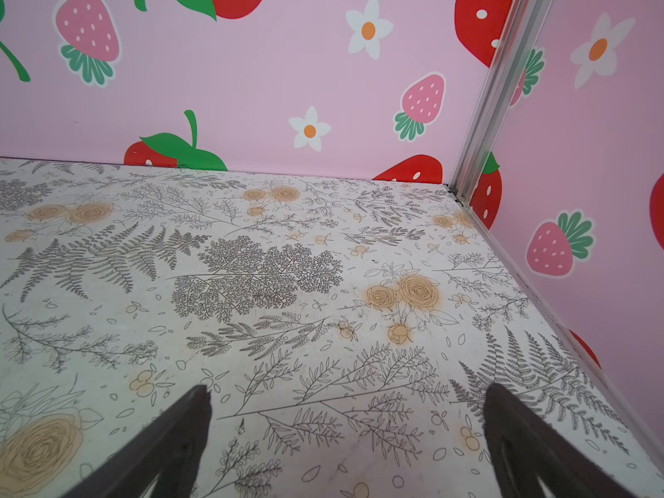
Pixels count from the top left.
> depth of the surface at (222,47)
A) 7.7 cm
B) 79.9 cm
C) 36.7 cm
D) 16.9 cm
C
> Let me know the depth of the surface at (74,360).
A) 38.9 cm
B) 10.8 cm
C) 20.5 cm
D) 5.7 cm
C
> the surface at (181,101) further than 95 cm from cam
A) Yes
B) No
B
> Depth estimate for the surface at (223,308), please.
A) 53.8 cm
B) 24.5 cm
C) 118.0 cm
B
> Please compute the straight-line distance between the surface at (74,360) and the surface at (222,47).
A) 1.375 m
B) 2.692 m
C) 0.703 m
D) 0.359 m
D
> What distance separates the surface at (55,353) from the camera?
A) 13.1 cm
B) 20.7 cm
B
